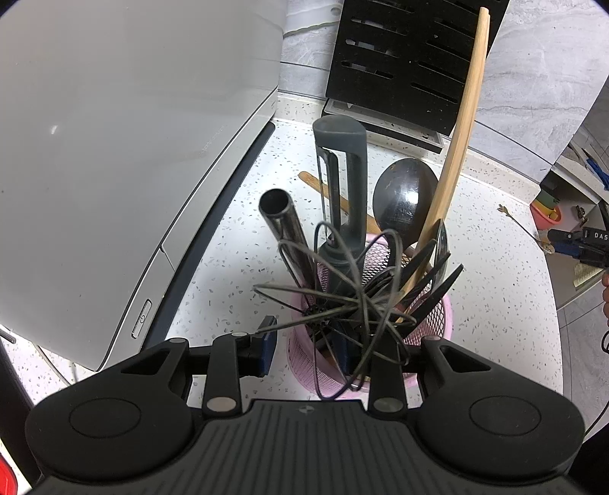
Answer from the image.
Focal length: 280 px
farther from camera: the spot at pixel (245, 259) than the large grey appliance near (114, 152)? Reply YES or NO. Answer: YES
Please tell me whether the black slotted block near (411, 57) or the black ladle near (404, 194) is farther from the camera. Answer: the black slotted block
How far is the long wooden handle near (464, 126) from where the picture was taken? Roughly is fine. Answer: 108 mm
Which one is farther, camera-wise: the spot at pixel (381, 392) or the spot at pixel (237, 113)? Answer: the spot at pixel (237, 113)
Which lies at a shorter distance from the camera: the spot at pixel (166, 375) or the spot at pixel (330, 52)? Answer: the spot at pixel (166, 375)
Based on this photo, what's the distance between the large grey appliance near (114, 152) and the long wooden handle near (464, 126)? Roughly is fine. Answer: 165 mm
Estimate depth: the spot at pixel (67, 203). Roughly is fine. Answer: 85 mm
